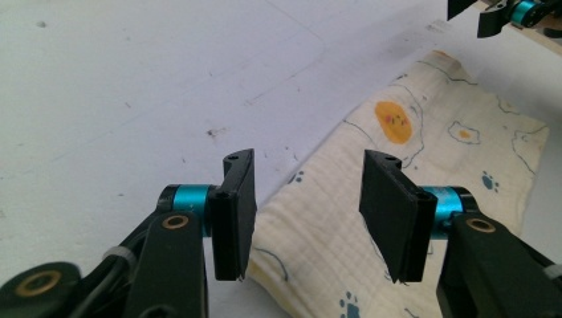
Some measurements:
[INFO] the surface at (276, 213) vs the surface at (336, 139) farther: surface at (336, 139)
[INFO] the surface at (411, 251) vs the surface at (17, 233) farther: surface at (17, 233)
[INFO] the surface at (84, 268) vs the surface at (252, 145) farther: surface at (252, 145)
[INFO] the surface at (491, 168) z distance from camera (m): 0.241
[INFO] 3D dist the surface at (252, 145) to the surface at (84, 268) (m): 0.113
